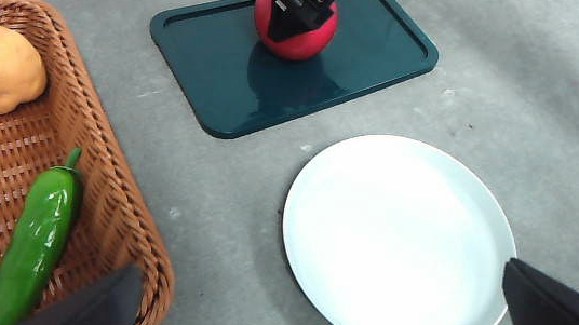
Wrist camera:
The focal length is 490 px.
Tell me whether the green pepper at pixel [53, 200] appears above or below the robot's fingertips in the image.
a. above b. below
a
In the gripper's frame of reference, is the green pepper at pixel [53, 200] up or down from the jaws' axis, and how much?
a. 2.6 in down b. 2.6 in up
a
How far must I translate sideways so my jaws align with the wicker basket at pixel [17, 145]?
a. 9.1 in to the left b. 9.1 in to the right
a
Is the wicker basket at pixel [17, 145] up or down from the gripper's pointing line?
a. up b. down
b
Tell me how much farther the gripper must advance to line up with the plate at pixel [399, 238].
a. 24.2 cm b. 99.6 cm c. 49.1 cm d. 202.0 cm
a
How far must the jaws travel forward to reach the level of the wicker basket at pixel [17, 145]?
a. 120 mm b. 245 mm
b
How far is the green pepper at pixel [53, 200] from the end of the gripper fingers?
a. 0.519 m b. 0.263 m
b
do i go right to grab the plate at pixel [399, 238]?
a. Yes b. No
a
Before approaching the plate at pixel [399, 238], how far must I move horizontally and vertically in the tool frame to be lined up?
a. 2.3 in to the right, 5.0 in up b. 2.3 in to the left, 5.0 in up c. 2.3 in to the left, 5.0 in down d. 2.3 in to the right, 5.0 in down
d
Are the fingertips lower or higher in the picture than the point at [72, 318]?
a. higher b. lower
a
